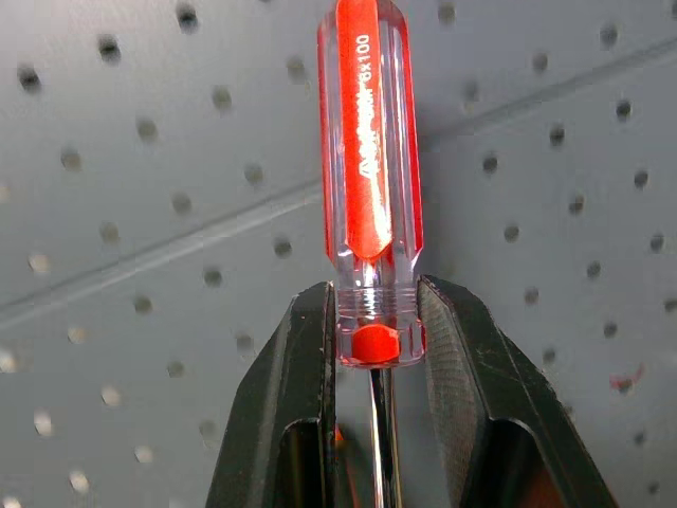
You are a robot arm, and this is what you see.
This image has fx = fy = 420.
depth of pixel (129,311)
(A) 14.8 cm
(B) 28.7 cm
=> A
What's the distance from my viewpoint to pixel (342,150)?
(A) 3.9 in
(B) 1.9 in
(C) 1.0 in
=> A
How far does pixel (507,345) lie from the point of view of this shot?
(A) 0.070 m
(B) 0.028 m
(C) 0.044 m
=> A
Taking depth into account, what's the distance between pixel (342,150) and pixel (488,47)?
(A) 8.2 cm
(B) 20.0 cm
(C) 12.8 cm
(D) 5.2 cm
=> A
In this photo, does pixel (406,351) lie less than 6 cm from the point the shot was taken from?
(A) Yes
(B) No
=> B
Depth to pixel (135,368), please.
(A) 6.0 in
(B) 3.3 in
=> A
